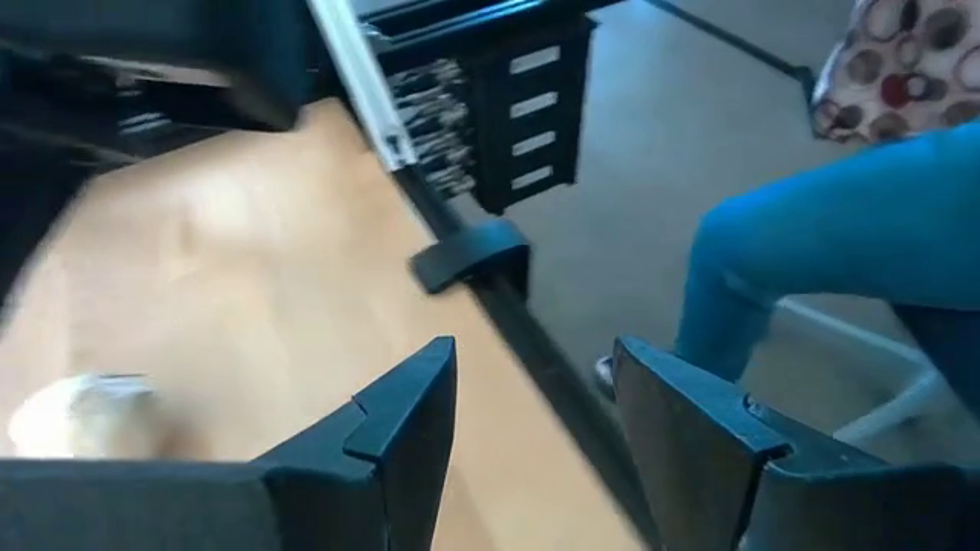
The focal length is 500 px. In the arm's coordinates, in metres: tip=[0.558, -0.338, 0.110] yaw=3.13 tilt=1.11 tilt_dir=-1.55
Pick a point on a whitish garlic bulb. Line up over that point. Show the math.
Whitish garlic bulb: pixel (77, 414)
Going straight down, the gripper lands at: (539, 517)
Offset right in the image ≈ -0.165 m
Offset up in the image ≈ 0.025 m
Image right, in the arm's axes = (cos(yaw), sin(yaw)) = (cos(3.13), sin(3.13)) = (-1.000, 0.012)
Image up, in the arm's axes = (-sin(yaw), cos(yaw)) = (-0.012, -1.000)
Move = offset right × image right + offset up × image up = -0.165 × (-1.000, 0.012) + 0.025 × (-0.012, -1.000) = (0.165, -0.027) m
Goal = tip + move = (0.558, -0.338) + (0.165, -0.027) = (0.723, -0.365) m
Length of the move = √(0.165² + (-0.027)²) = 0.167 m
Lined up before moving (within 0.02 m)? 0.167 ≥ 0.02, so no
